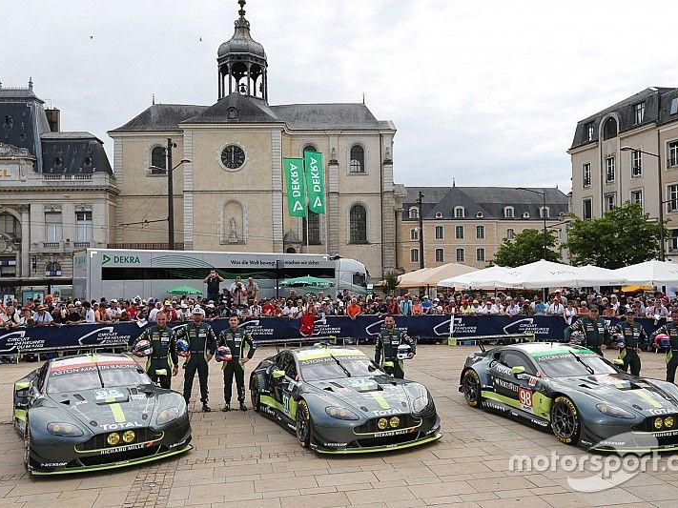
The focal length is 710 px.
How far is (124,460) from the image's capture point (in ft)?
29.7

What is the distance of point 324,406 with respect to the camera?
9804 millimetres

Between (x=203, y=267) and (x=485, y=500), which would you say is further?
(x=203, y=267)

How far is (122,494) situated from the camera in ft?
26.9

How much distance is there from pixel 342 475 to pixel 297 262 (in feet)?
96.1

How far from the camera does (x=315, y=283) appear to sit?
3735cm

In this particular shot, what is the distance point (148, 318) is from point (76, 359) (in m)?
13.9

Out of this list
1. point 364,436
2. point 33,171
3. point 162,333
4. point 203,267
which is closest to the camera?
point 364,436

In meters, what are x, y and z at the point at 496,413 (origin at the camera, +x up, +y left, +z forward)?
(-2.77, -2.74, 12.21)

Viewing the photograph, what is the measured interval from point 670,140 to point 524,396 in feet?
142

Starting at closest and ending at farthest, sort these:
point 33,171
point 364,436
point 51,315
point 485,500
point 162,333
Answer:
point 485,500, point 364,436, point 162,333, point 51,315, point 33,171

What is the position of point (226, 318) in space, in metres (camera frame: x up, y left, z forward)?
(-2.30, 3.98, 25.12)

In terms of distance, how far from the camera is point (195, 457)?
985 centimetres

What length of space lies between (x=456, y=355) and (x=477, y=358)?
9579 mm

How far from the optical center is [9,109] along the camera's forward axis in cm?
6403

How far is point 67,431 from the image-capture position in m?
8.90

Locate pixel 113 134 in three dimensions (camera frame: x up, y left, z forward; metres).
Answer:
(10.43, 19.76, 62.27)

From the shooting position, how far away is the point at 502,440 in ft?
34.1

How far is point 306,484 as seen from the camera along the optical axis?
8.39m

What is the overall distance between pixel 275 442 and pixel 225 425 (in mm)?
1697

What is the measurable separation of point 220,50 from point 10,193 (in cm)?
2168

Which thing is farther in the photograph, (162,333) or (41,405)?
(162,333)

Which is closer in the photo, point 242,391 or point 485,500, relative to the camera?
point 485,500
